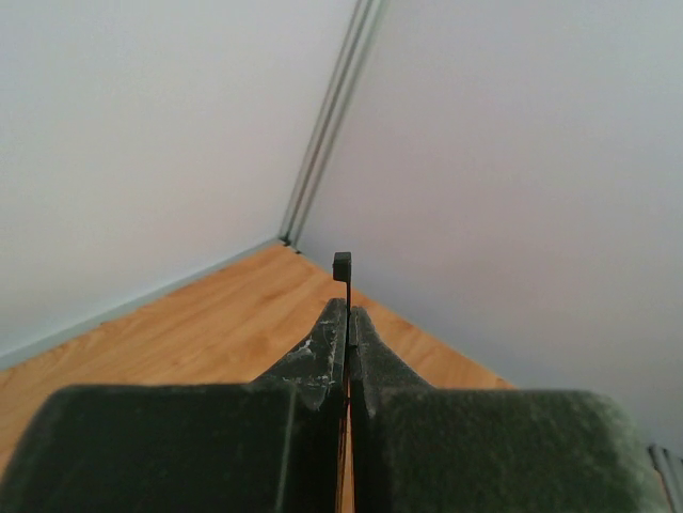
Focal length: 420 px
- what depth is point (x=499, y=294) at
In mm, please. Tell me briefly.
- Approximately 705 millimetres.
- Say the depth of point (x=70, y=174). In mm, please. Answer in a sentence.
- That's 373 millimetres.
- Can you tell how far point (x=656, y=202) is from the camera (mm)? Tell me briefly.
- Maybe 575 millimetres.
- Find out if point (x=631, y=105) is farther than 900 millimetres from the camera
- no
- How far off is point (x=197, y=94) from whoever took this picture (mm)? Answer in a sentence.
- Its depth is about 458 millimetres.
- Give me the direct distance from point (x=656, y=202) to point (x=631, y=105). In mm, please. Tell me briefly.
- Somewhere around 139 millimetres.
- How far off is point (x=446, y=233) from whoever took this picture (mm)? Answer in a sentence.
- It's roughly 714 millimetres from the lens.
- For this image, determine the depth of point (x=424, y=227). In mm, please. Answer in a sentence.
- That's 728 millimetres.
